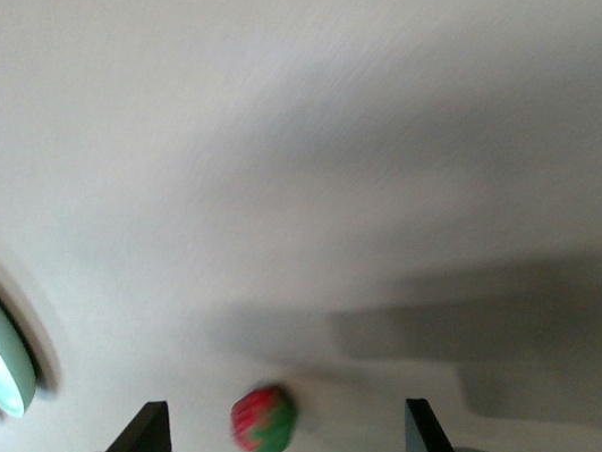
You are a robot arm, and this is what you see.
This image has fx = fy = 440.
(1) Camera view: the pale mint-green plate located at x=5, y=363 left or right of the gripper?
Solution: left
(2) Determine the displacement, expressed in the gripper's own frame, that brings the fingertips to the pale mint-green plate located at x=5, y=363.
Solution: 26.7 centimeters to the left / 6.6 centimeters down / 22.3 centimeters forward
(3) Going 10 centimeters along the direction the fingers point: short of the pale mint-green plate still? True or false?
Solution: true
